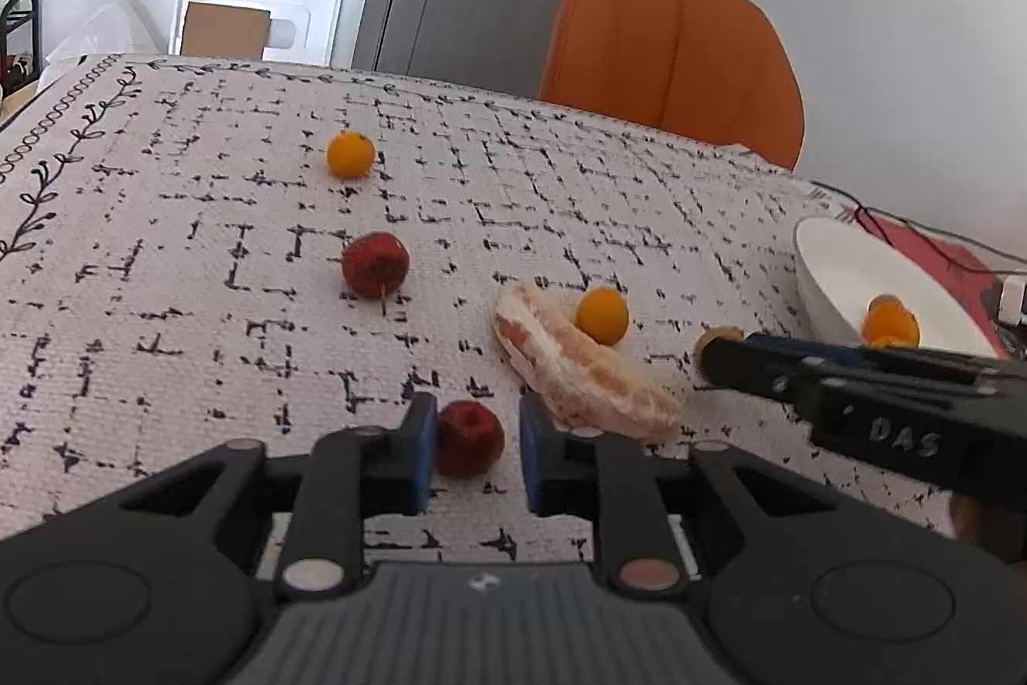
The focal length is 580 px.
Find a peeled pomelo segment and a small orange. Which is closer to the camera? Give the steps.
Peeled pomelo segment: pixel (585, 370), depth ~ 19.9 cm
Small orange: pixel (602, 314), depth ~ 23.3 cm
Depths: 19.9 < 23.3
Closer to the camera: peeled pomelo segment
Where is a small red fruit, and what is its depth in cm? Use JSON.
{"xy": [469, 437], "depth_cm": 16.8}
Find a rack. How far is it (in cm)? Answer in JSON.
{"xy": [36, 28], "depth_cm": 118.3}
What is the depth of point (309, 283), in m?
0.215
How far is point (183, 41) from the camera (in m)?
1.337
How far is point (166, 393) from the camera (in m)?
0.158
